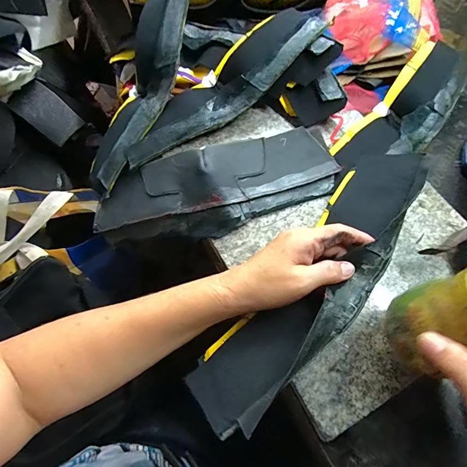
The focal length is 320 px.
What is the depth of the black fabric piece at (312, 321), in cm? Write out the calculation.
Edges: (423, 156), (210, 427)
Actual span ≈ 33.1 cm
Apparent span = √((423 - 210)² + (427 - 156)²) = 345 px
Distance = focal length · actual span / apparent span = 320 · 33.1 / 345 = 30.7 cm
